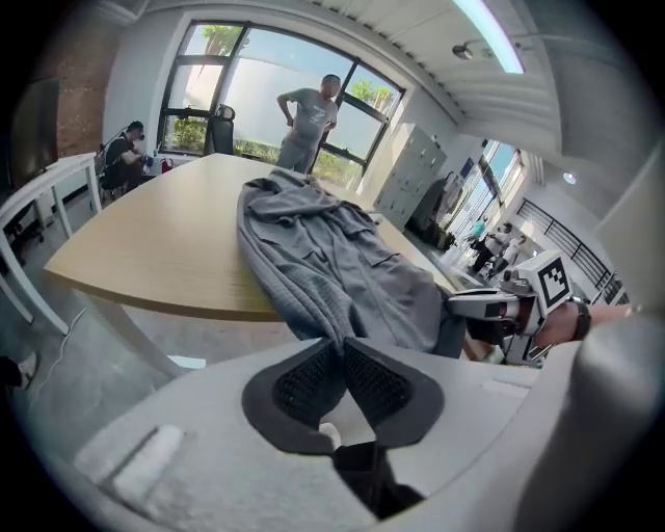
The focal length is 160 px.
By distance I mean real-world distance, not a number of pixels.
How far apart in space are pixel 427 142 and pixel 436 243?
6.908 feet

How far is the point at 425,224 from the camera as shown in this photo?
2880mm

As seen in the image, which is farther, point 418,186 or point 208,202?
point 418,186

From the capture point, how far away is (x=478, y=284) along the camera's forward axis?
7.944 feet

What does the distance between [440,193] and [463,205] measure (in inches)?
79.36

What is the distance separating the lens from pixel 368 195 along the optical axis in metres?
2.32

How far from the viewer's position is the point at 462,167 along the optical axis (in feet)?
8.19

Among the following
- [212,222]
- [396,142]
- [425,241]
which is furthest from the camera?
[425,241]

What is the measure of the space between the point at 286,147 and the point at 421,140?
1787 mm

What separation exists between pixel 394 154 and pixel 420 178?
0.57 metres

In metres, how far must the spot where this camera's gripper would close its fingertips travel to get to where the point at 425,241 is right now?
3.50

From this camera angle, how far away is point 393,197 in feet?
7.18

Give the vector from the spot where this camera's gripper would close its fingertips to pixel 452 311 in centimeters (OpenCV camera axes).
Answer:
(16.3, 1.8, 8.0)

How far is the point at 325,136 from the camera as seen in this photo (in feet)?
6.65

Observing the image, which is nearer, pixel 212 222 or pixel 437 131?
pixel 212 222

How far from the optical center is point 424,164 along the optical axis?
192.6cm

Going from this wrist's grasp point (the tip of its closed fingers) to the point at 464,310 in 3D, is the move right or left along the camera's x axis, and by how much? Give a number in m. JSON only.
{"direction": "right", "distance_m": 0.167}

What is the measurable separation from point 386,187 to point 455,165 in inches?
79.91

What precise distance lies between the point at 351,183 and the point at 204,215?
2859 mm

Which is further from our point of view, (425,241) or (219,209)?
(425,241)

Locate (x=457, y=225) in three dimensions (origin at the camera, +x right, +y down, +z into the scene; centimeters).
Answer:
(382.7, -111.7, 405.2)

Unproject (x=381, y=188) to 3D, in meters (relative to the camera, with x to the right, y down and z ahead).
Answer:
(0.677, -1.045, 2.054)

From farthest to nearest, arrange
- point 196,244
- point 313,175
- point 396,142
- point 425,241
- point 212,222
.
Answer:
point 425,241 > point 313,175 > point 396,142 > point 212,222 > point 196,244

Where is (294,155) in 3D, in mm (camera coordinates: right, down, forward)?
(-423, -1143, 1459)

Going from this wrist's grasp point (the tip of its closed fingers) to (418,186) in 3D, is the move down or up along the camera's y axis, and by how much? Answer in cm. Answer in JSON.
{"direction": "up", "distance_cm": 124.6}

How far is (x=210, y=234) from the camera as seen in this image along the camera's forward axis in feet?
0.74

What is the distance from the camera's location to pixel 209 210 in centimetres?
27.4
